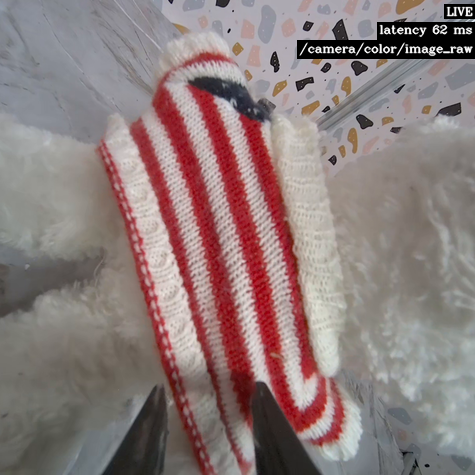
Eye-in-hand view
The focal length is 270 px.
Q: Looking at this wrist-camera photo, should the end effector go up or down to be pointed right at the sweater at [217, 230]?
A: up
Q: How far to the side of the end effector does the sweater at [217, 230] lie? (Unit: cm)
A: 0.4 cm to the right
